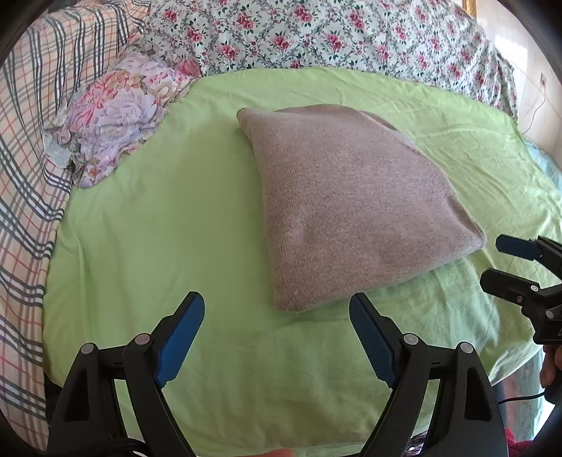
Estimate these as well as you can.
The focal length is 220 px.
Tell me the distance from the viewpoint to point [426, 222]. (Unit: mm) Reply in plain English.
The camera sees point [426, 222] at a depth of 178 mm.
I'd like to know which is nearer the camera: point [365, 137] or point [207, 338]. Reply in plain English.
Between point [365, 137] and point [207, 338], the one more in the foreground is point [207, 338].
Distance from camera to point [122, 181]: does it exceed 200 mm?
yes
